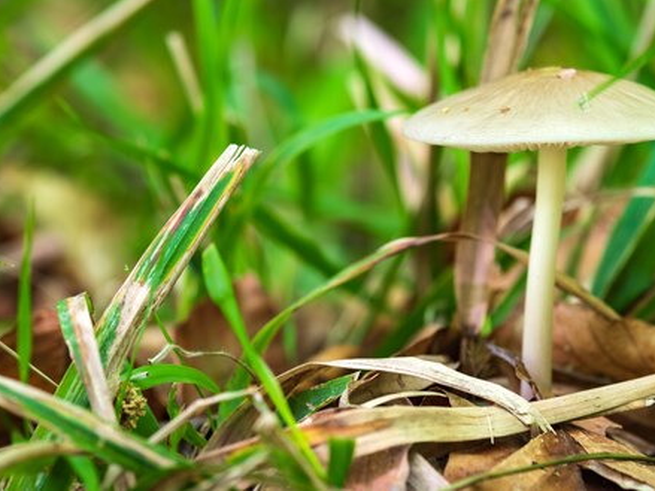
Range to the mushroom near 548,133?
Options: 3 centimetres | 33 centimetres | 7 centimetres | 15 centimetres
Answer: 33 centimetres
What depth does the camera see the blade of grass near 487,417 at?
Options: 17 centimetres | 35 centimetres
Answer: 35 centimetres
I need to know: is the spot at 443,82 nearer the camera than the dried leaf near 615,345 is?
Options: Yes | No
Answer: No
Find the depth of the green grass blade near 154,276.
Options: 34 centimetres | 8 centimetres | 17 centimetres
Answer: 34 centimetres
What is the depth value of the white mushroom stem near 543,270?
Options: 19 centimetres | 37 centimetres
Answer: 37 centimetres
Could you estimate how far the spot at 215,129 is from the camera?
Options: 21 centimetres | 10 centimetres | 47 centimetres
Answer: 47 centimetres
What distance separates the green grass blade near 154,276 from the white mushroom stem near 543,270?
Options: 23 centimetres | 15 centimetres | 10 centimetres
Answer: 10 centimetres
